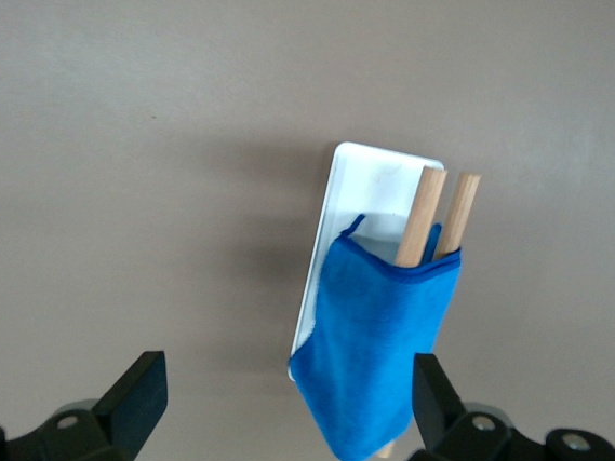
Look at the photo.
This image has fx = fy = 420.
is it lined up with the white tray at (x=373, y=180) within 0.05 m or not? No.
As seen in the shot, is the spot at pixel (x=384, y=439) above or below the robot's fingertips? Below.
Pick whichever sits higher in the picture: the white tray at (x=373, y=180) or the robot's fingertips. The white tray at (x=373, y=180).
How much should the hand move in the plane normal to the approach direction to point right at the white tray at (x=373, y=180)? Right by 0.063 m, up by 0.079 m.
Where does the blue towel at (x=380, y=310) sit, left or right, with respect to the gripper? Right.
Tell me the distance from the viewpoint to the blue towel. 0.279 m.
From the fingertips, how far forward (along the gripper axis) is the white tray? 0.229 m.
